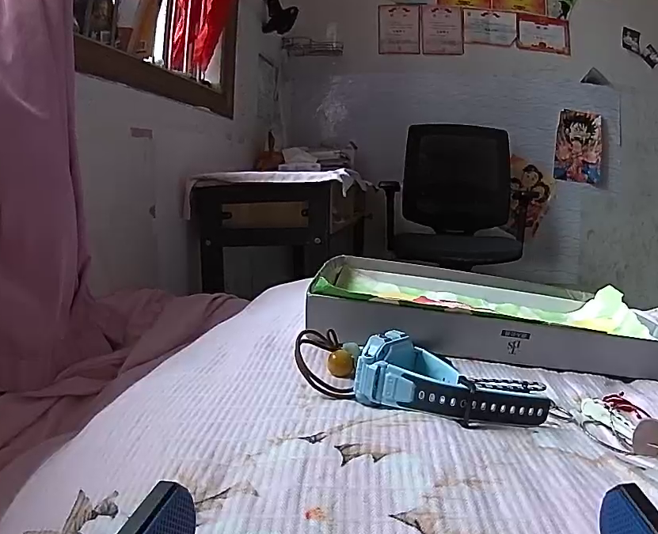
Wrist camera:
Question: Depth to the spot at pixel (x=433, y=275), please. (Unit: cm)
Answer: 61.2 centimetres

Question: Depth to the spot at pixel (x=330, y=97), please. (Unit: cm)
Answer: 230.1 centimetres

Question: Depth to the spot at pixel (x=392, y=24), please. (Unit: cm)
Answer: 221.5 centimetres

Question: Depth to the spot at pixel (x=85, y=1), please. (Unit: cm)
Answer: 83.0 centimetres

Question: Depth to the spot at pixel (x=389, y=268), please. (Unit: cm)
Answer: 61.6 centimetres

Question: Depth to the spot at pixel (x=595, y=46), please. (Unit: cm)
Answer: 204.6 centimetres

